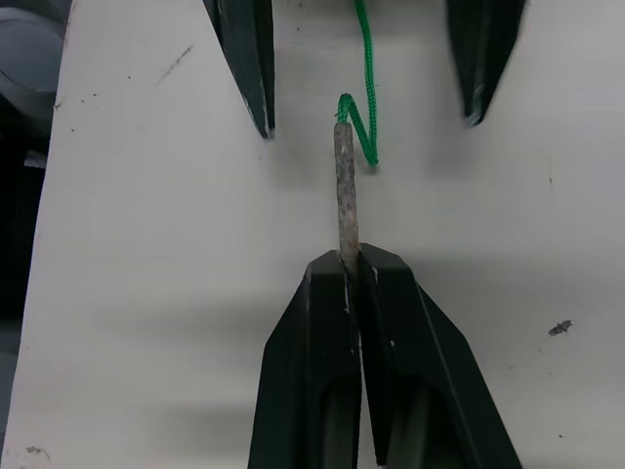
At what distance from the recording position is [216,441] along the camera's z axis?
0.108 meters

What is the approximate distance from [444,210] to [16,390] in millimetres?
141

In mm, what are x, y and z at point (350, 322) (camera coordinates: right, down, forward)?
(7, 16, 67)

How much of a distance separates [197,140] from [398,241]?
0.075 meters

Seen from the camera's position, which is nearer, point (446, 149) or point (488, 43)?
point (488, 43)

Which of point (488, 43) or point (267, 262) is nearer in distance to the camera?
point (488, 43)

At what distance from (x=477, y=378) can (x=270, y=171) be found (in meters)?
0.086

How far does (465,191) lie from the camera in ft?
0.393

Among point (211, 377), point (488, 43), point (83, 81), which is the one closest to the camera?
point (488, 43)

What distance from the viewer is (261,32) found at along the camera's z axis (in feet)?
0.284

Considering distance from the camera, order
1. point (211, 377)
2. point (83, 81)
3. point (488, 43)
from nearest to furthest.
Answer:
point (488, 43) → point (211, 377) → point (83, 81)

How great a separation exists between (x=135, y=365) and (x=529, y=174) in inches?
5.36

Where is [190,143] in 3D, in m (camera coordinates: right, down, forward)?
(-0.041, -0.030, 0.130)

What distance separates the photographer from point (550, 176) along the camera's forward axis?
0.398ft

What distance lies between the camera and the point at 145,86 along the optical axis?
5.38 inches

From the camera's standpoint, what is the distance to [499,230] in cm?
11.7

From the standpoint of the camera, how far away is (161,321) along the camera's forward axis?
0.381ft

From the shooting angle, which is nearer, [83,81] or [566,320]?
[566,320]

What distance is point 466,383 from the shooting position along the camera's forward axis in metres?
0.061

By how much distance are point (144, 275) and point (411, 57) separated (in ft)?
0.368

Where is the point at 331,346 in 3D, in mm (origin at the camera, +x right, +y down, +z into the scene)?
(3, 19, 63)

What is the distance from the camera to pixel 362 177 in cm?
12.0

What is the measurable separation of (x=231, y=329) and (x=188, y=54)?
0.325 ft
